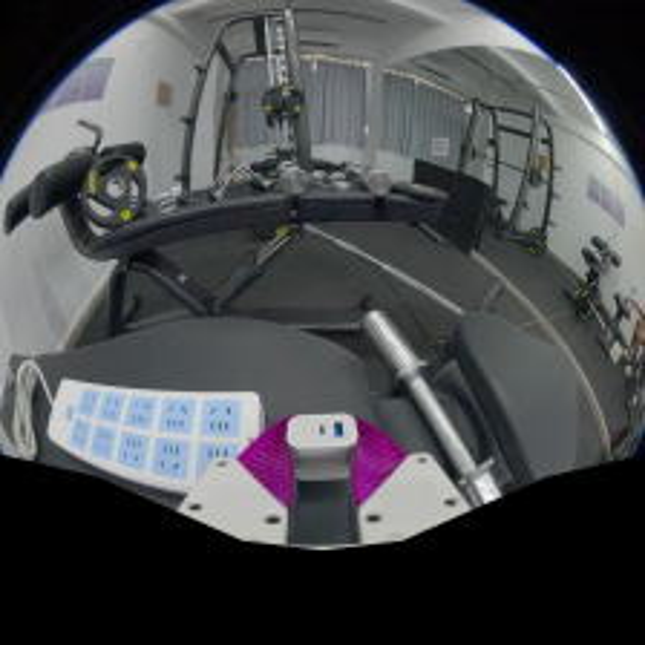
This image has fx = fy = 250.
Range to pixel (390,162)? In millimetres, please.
3774 millimetres

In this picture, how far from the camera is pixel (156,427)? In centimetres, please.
17.3 centimetres

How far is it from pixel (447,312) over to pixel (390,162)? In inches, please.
150.0 inches

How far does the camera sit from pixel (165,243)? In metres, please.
0.543 metres

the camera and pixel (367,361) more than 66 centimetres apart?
yes

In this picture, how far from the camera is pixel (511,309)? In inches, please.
55.3 inches

